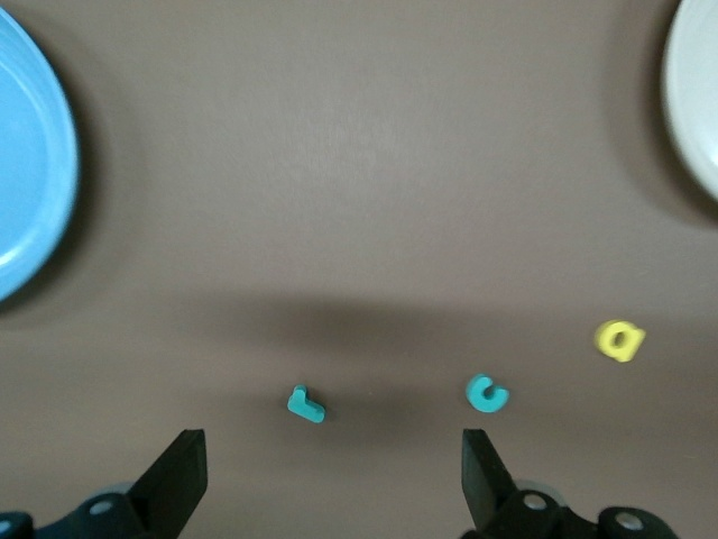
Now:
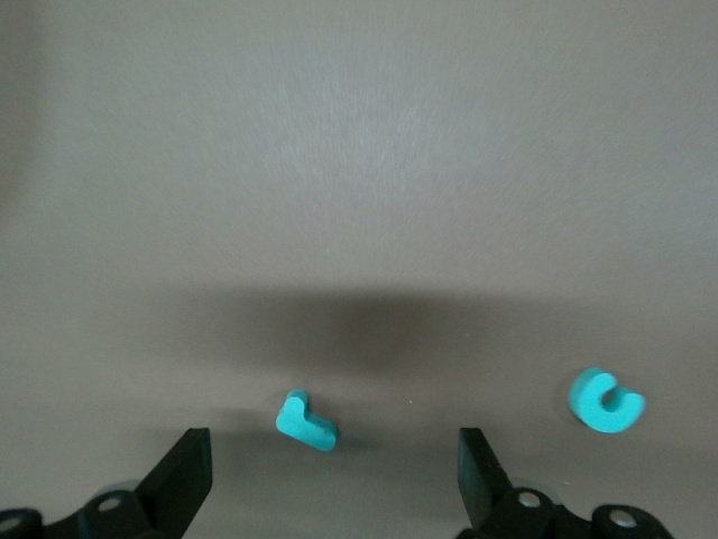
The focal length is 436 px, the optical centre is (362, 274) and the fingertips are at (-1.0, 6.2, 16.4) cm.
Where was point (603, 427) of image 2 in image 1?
[483, 409]
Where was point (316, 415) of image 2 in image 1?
[312, 401]
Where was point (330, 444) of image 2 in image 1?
[320, 418]
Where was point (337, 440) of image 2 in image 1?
[325, 416]
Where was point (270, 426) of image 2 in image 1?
[278, 399]
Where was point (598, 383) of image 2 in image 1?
[482, 382]
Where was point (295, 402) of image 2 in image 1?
[300, 393]
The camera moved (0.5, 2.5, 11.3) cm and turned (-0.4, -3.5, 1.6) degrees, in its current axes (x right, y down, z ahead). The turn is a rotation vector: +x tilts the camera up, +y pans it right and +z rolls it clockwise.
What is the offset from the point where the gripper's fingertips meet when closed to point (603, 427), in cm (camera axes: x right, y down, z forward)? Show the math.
In image 1: (483, 409)
Lens distortion: small
Corrected for the turn = (483, 409) rotated by (0.4, 3.5, -1.6) degrees = (516, 404)
Parallax in x = 516 - 603 = -87 px
Pixels from centre = 516 - 362 = 154 px
Depth = (focal length * move right - pixels from centre * move ahead) / parallax = (436 * 0.5 - 154 * 11.3) / (-87) = (218 - 1740.2) / (-87) = -1522.2 / (-87) = 17.5 cm
Right of the camera = (x - centre x) * depth / focal length = (603 - 362) * 17.5 / 436 = 9.7 cm
Down from the camera = (y - centre y) * depth / focal length = (427 - 274) * 17.5 / 436 = 6.1 cm
From the fingertips = (right, down, depth) - fingertips = (9.7, 6.1, 17.5) - (-1.0, 6.2, 16.4) = (10.7, -0.1, 1.1) cm
Between the fingers? no
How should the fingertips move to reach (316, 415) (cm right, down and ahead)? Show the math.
In image 1: (312, 401)
Lens distortion: small
Corrected for the turn = (312, 401) rotated by (0.4, 3.5, -1.6) degrees = (342, 398)
Parallax in x = 342 - 316 = 26 px
Pixels from centre = 342 - 362 = -20 px
Depth = (focal length * move right - pixels from centre * move ahead) / parallax = (436 * 0.5 - (-20) * 11.3) / 26 = (218 - (-226)) / 26 = 444 / 26 = 17.1 cm
Right of the camera = (x - centre x) * depth / focal length = (316 - 362) * 17.1 / 436 = -1.8 cm
Down from the camera = (y - centre y) * depth / focal length = (415 - 274) * 17.1 / 436 = 5.5 cm
From the fingertips = (right, down, depth) - fingertips = (-1.8, 5.5, 17.1) - (-1.0, 6.2, 16.4) = (-0.8, -0.7, 0.7) cm
Between the fingers? maybe
